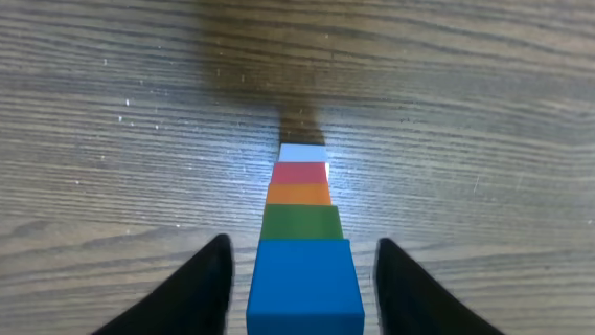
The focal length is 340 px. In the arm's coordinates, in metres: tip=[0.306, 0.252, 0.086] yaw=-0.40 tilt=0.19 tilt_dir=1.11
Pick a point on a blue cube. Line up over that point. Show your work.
Blue cube: at (303, 285)
Going straight down, the gripper lands at: (303, 176)
Error right in the picture ≈ 0.000 m
Error up in the picture ≈ 0.008 m (measured in the arm's xy plane; from this camera angle, the point appears below the landing spot)
Picture right, in the arm's axes = (cos(yaw), sin(yaw)) = (cos(-0.40), sin(-0.40)) = (0.921, -0.389)
Picture up, in the arm's axes = (-sin(yaw), cos(yaw)) = (0.389, 0.921)
Move = error right × picture right + error up × picture up = 0.000 × (0.921, -0.389) + 0.008 × (0.389, 0.921) = (0.003, 0.007) m
Target = tip + move = (0.306, 0.252) + (0.003, 0.007) = (0.309, 0.259) m
Length of the move = √(0.003² + 0.007²) = 0.008 m
Already lined up (within 0.02 m)? 0.008 < 0.02, so yes
